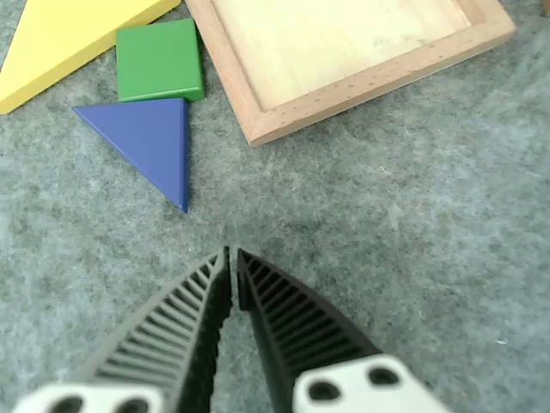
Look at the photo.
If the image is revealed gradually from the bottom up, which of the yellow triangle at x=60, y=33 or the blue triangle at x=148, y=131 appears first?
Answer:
The blue triangle
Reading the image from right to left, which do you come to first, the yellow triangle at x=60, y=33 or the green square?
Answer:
The green square
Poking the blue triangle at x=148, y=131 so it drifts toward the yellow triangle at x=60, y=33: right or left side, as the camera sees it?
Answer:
Right
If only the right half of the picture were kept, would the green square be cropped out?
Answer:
Yes
